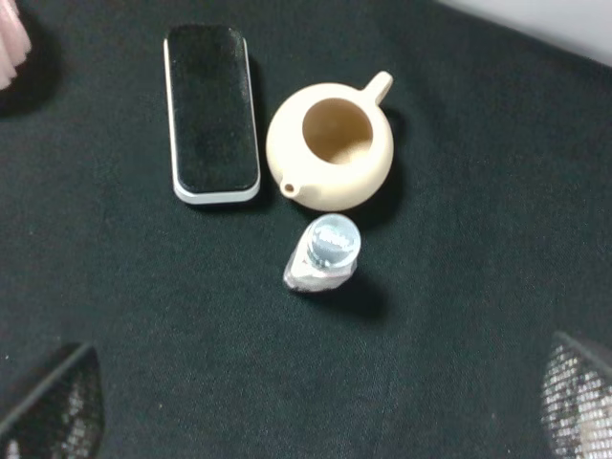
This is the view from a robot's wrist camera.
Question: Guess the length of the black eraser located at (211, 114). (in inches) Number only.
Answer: 5.2

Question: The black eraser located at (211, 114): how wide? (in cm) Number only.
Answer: 5.9

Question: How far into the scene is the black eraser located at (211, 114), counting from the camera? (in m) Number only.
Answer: 0.406

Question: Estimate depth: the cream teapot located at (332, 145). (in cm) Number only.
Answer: 40.4

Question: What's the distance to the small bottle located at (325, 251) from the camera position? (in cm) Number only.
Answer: 33.6

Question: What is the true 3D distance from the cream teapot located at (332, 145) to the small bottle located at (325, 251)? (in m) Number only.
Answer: 0.098

